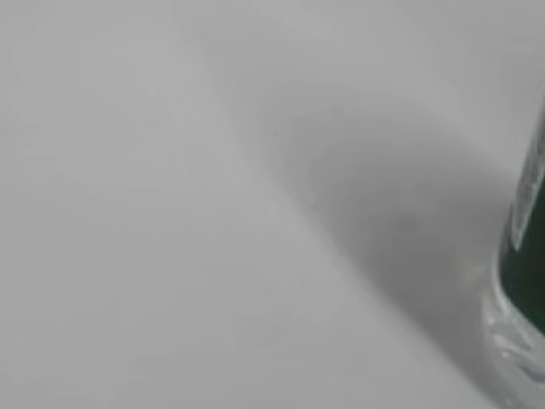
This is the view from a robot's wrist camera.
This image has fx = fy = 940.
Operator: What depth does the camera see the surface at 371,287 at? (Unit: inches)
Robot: about 8.5in
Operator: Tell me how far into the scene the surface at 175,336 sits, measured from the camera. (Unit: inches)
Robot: about 7.8in
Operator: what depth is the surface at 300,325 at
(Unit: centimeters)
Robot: about 20.4cm
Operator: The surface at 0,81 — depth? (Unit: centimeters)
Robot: about 26.1cm
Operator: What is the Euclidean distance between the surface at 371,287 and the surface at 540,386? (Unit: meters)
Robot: about 0.050m
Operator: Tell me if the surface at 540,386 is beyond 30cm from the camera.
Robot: nope
